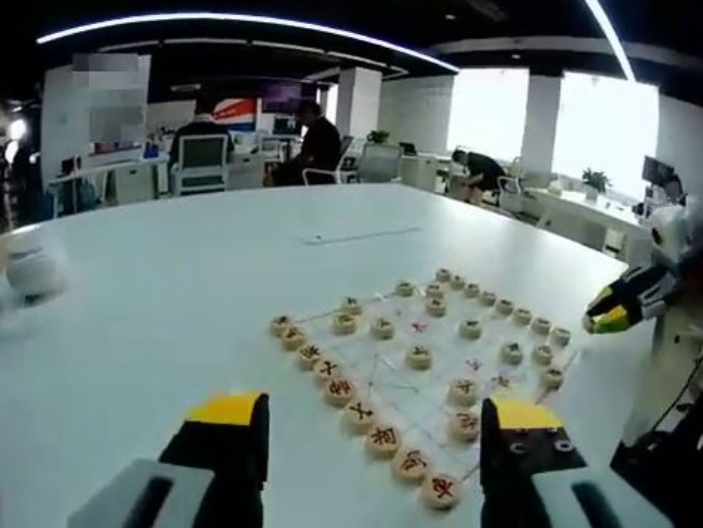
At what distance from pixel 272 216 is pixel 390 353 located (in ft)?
1.806

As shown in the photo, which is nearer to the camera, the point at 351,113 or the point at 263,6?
the point at 263,6

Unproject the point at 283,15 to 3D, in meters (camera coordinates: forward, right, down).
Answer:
(3.052, -0.935, -3.195)

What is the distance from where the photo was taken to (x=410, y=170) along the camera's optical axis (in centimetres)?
388.6

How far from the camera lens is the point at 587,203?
1.889m

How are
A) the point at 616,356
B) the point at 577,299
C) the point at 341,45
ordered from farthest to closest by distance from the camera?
the point at 341,45, the point at 577,299, the point at 616,356

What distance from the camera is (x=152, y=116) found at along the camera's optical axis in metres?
4.431

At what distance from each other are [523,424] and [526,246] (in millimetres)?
720

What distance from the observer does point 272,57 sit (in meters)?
4.929

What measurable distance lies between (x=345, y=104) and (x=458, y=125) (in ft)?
7.715

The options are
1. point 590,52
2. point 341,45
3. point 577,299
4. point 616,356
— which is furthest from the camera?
point 341,45

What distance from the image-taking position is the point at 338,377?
0.266 m

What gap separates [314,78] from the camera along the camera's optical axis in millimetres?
5912

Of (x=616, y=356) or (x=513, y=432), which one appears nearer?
(x=513, y=432)

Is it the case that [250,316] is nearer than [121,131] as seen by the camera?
Yes

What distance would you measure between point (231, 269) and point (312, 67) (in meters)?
6.680

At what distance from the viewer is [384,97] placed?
6058mm

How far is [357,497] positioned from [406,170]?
4001 millimetres

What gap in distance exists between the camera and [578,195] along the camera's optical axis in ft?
7.340

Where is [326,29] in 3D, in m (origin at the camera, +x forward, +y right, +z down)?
(3.385, -0.387, -3.183)

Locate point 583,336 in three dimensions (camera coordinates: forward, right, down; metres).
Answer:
(0.338, 0.318, 0.104)

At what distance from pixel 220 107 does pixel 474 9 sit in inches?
184.18

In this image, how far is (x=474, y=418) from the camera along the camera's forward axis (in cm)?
22.0
